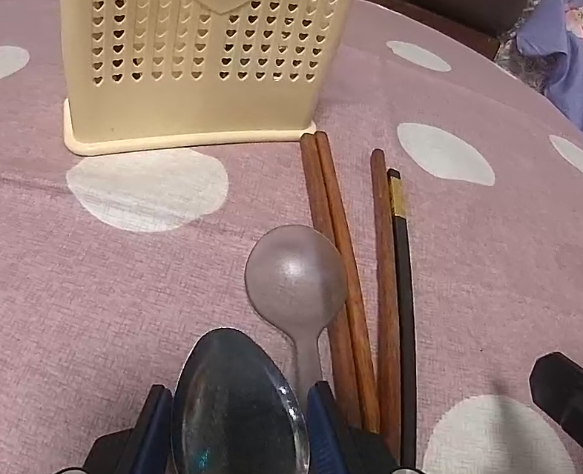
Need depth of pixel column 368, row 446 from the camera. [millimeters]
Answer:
87 mm
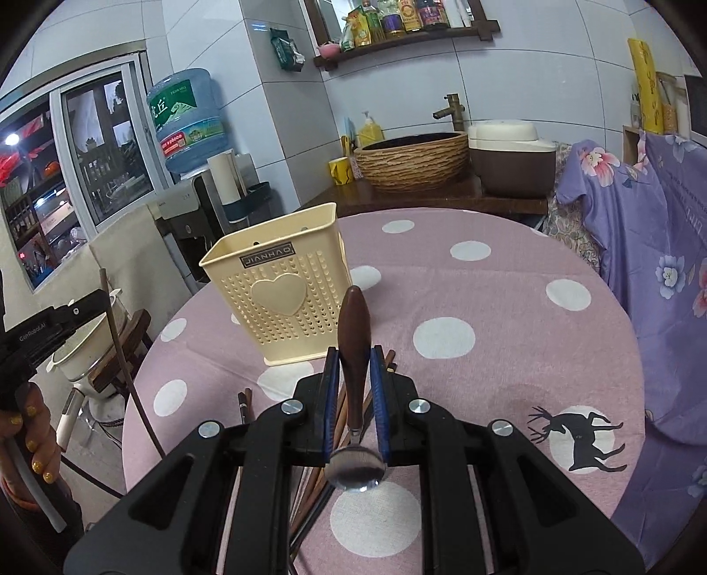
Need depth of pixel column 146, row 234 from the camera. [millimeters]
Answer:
833 mm
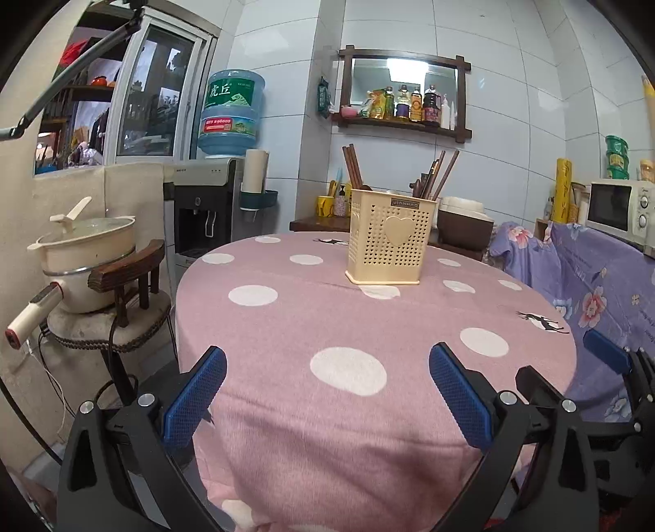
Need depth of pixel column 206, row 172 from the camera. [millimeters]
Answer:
809 mm
